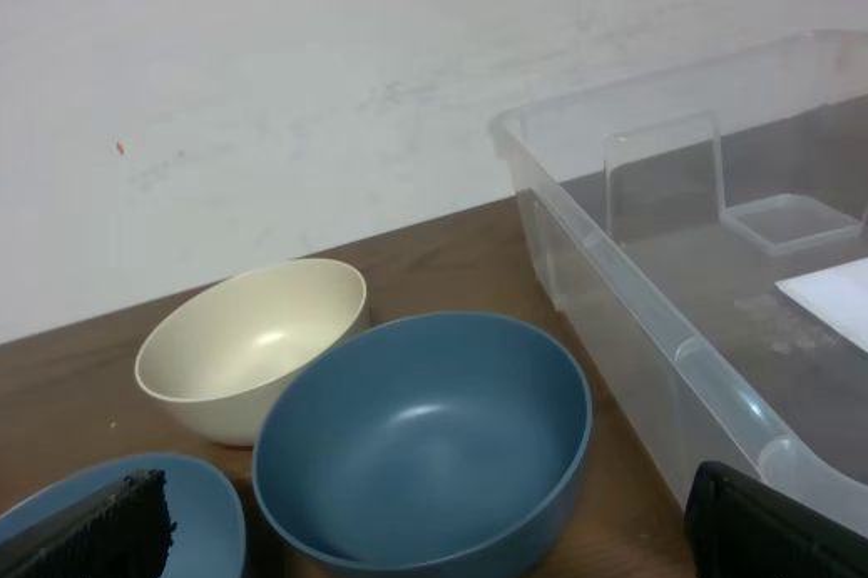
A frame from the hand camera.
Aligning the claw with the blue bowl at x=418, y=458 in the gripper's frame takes 0.1 cm right and 15.5 cm down.
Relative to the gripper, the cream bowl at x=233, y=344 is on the left.
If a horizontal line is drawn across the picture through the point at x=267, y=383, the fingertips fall below it.
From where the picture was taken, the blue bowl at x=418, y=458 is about 32.5 cm away.
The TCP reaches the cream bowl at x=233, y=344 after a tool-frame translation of 15.4 cm left, 15.9 cm down and 31.9 cm forward.
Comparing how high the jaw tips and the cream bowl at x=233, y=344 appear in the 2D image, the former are lower.
